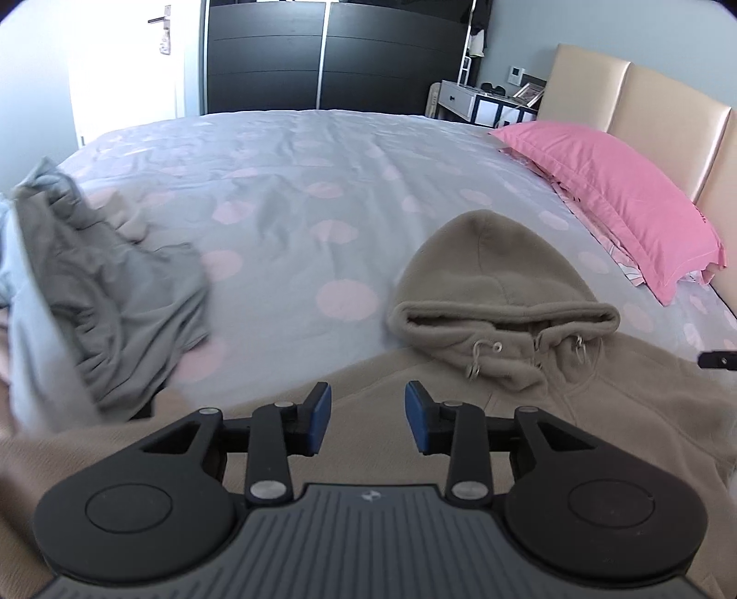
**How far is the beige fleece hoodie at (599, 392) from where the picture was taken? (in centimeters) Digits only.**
32.1

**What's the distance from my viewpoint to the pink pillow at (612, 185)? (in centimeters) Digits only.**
65.9

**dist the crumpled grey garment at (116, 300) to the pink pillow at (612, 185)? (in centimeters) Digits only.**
98.5

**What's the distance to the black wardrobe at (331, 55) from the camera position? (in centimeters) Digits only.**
164.5

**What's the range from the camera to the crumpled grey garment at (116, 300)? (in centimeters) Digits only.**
28.3

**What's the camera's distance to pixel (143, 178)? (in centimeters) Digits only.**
59.6

